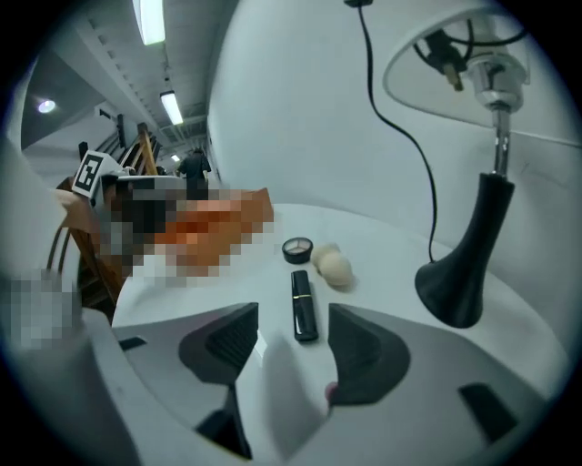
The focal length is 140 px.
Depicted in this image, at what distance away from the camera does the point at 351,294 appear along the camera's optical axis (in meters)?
0.143

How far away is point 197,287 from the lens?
18.3cm

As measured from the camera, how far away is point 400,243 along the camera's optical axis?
0.200m

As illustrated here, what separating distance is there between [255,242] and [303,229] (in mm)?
104

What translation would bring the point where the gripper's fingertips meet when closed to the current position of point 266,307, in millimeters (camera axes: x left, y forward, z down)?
(22, 39, 30)

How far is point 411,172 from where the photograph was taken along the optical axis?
0.187 metres

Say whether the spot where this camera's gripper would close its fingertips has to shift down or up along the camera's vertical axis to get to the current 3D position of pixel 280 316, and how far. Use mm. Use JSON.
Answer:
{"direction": "down", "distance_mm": 33}

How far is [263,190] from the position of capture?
36.2cm

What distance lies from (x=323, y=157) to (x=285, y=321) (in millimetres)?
387

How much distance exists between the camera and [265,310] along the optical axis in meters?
0.141

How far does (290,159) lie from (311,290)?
1.544 ft

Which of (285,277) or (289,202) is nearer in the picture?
(285,277)

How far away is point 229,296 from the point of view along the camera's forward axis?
0.540 feet

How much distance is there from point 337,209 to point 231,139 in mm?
1250

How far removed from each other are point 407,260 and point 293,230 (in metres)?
0.218

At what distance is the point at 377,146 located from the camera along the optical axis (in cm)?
21.8

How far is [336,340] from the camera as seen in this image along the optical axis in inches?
2.94

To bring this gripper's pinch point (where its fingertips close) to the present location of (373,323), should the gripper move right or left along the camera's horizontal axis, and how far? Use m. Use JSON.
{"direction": "right", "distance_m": 0.046}

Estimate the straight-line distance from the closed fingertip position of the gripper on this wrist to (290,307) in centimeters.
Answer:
4.5

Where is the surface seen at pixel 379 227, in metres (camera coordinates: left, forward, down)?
(-0.181, 0.255, -0.017)

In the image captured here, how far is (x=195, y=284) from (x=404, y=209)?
0.399 m

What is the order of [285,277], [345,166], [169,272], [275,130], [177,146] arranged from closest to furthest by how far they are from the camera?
1. [285,277]
2. [169,272]
3. [345,166]
4. [275,130]
5. [177,146]

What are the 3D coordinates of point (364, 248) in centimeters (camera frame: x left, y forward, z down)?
(-11.7, 20.7, 2.2)

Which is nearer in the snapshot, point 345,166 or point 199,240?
point 199,240

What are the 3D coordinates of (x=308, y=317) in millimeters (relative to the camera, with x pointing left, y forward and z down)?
(-16, 117, 77)

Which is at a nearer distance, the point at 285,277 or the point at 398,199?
the point at 285,277

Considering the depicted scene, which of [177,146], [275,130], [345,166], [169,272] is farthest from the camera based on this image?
[177,146]
